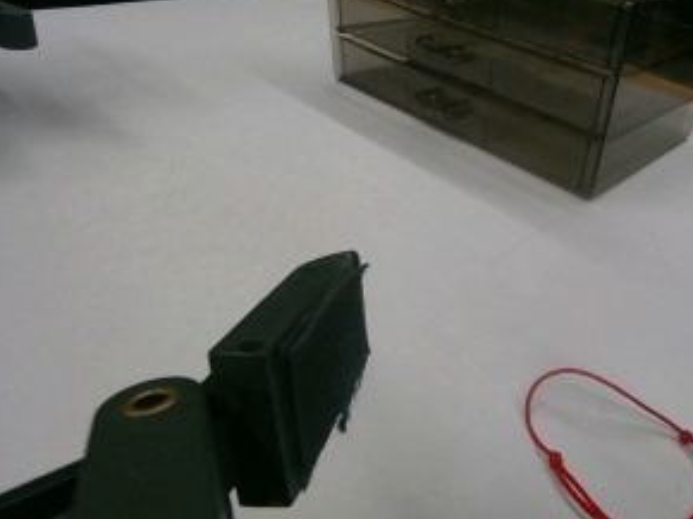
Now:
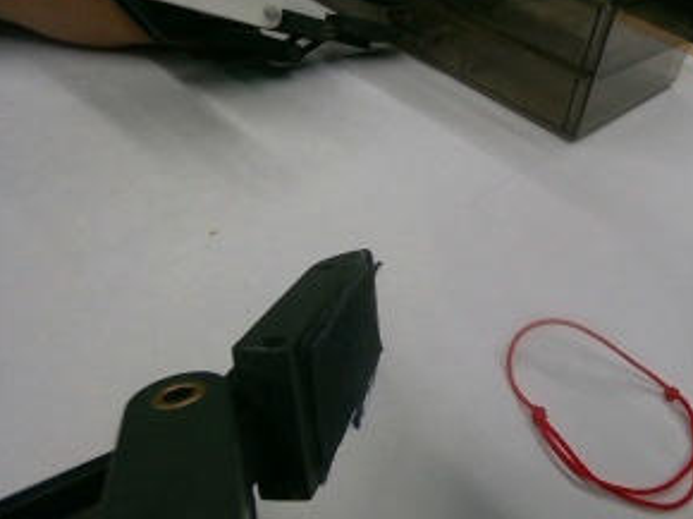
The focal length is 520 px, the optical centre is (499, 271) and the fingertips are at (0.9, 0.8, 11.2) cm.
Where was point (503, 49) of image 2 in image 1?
[520, 119]
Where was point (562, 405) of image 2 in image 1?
[578, 450]
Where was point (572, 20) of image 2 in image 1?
[581, 90]
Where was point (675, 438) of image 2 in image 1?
[690, 480]
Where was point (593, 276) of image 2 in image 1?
[609, 326]
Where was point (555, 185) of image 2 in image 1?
[573, 241]
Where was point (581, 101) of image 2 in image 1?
[594, 163]
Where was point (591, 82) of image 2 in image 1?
[602, 145]
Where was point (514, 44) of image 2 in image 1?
[530, 115]
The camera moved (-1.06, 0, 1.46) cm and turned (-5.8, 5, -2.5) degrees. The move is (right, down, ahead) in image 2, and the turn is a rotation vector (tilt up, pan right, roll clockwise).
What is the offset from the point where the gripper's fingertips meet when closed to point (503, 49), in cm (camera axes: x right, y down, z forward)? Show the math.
Same point in image 1: (520, 119)
Lens distortion: small
Corrected for the turn = (520, 119) rotated by (5.8, -5, 2.5) degrees = (483, 60)
Disparity in x = 483 − 503 = -20 px
Pixels from centre = 483 − 499 = -16 px
Depth = (focal length × move right − pixels from centre × move ahead) ÷ disparity = (520 × (-1.06) − (-16) × 1.46) ÷ (-20) = (-551.2 − (-23.36)) ÷ (-20) = -527.84 ÷ (-20) = 26.4 cm
Right of the camera = (x − centre x) × depth ÷ focal length = (503 − 499) × 26.4 ÷ 520 = 0.2 cm
Down from the camera = (y − centre y) × depth ÷ focal length = (49 − 271) × 26.4 ÷ 520 = -11.3 cm
Offset = (right, down, depth) − fingertips = (0.2, -11.3, 26.4) − (0.9, 0.8, 11.2) = (-0.7, -12.1, 15.2) cm
Between the fingers? no
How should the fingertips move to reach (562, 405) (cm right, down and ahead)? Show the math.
Same point in image 1: (578, 450)
Lens distortion: small
Corrected for the turn = (578, 450) rotated by (5.8, -5, 2.5) degrees = (524, 394)
Disparity in x = 524 − 562 = -38 px
Pixels from centre = 524 − 499 = 25 px
Depth = (focal length × move right − pixels from centre × move ahead) ÷ disparity = (520 × (-1.06) − 25 × 1.46) ÷ (-38) = (-551.2 − 36.5) ÷ (-38) = -587.7 ÷ (-38) = 15.5 cm
Right of the camera = (x − centre x) × depth ÷ focal length = (562 − 499) × 15.5 ÷ 520 = 1.9 cm
Down from the camera = (y − centre y) × depth ÷ focal length = (405 − 271) × 15.5 ÷ 520 = 4.0 cm
Offset = (right, down, depth) − fingertips = (1.9, 4.0, 15.5) − (0.9, 0.8, 11.2) = (1.0, 3.2, 4.3) cm
Between the fingers? no
